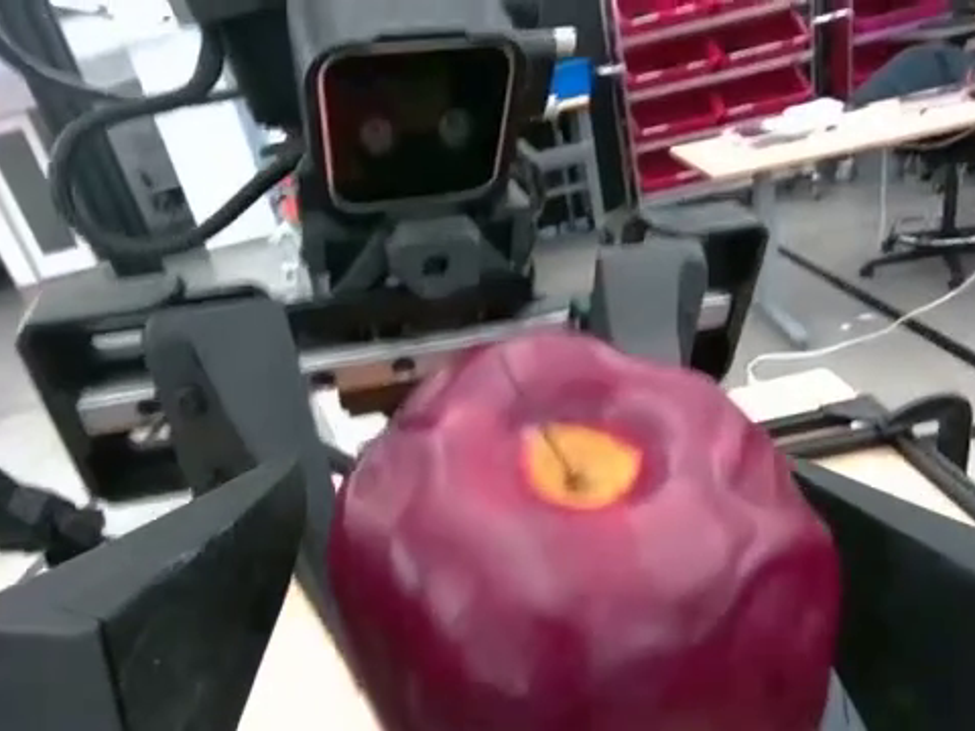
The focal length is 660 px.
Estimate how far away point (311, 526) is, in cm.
11.9
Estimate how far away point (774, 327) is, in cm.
283.5
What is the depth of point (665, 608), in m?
0.062
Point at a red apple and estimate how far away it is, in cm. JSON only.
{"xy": [583, 567], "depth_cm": 6.4}
